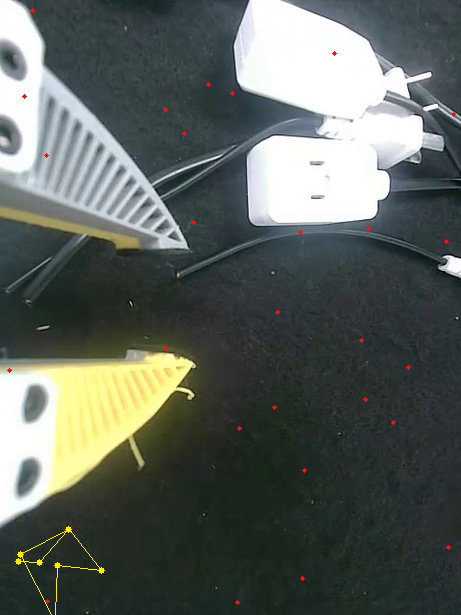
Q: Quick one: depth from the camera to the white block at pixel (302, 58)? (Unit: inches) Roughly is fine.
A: about 6 inches
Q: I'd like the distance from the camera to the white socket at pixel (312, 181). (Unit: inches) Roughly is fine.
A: about 6 inches
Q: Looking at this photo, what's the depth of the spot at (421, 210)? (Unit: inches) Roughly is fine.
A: about 8 inches
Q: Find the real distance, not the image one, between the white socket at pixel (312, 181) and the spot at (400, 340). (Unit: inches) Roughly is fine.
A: about 4 inches
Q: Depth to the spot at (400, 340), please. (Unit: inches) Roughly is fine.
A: about 8 inches
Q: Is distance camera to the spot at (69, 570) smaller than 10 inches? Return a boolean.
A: true
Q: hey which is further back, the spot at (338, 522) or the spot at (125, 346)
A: the spot at (338, 522)
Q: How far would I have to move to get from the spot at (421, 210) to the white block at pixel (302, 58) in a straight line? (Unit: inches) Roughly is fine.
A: about 4 inches
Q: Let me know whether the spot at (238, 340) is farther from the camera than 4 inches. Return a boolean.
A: true
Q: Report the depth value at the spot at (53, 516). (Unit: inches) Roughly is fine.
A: about 6 inches
